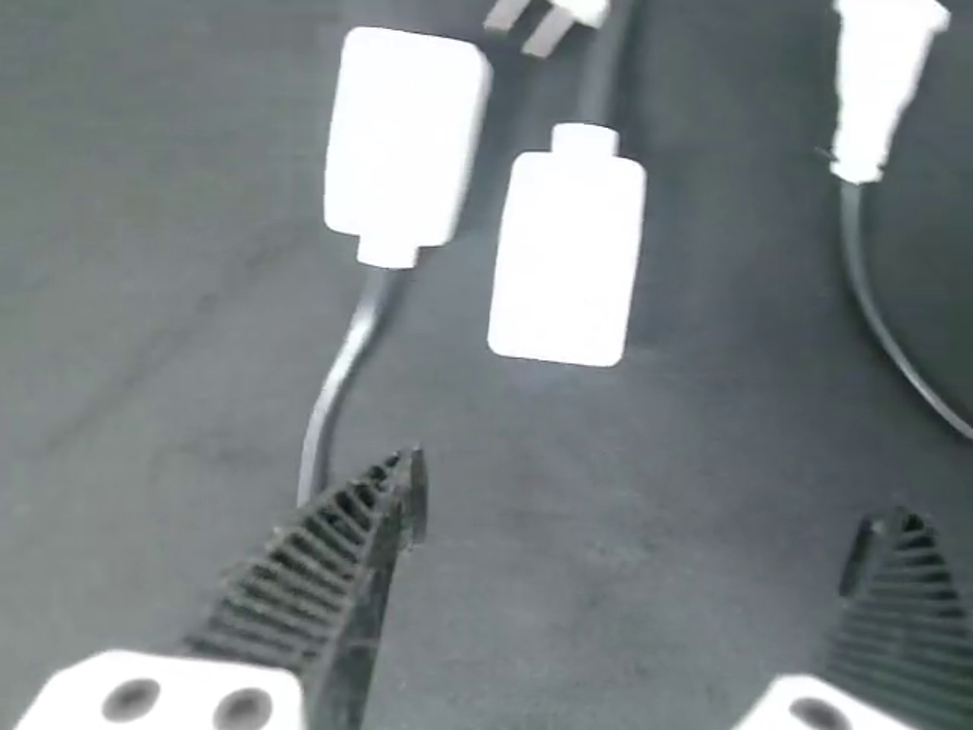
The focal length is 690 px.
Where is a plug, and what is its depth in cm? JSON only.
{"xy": [414, 90], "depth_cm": 17.3}
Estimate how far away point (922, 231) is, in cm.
15.9
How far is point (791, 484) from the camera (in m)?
0.18
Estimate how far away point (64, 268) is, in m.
0.21
